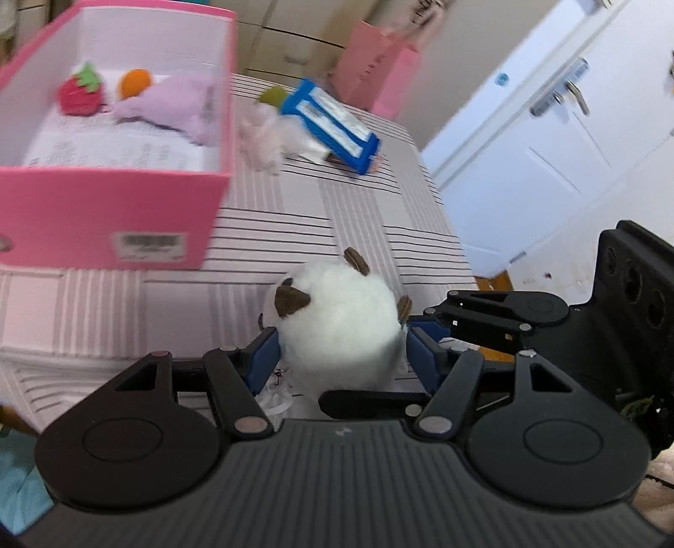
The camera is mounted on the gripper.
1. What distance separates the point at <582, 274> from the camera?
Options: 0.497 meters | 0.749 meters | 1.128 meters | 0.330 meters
1.128 meters
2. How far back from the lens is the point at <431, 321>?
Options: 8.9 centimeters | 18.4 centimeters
18.4 centimeters
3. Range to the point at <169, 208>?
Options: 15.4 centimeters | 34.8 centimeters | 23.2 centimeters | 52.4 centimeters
15.4 centimeters
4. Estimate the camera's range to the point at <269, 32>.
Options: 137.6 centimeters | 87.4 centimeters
87.4 centimeters
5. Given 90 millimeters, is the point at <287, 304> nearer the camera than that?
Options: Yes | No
No
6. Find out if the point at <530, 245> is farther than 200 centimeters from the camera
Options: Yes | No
No
